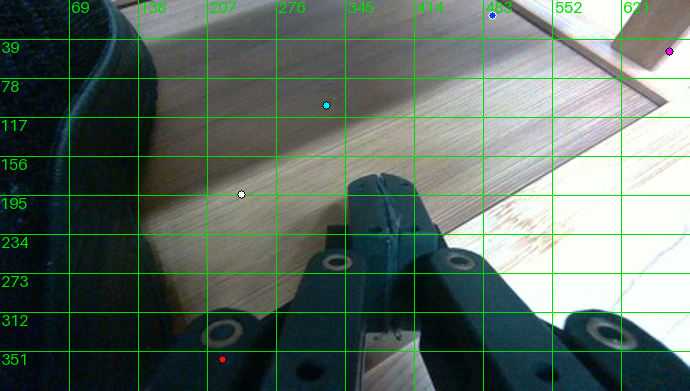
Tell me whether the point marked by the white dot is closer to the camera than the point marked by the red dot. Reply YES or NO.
NO
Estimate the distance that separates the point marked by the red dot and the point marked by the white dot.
7.8 cm
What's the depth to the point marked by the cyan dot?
14.6 cm
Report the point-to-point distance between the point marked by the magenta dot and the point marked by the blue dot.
7.5 cm
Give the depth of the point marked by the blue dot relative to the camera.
17.9 cm
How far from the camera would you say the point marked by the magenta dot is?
14.6 cm
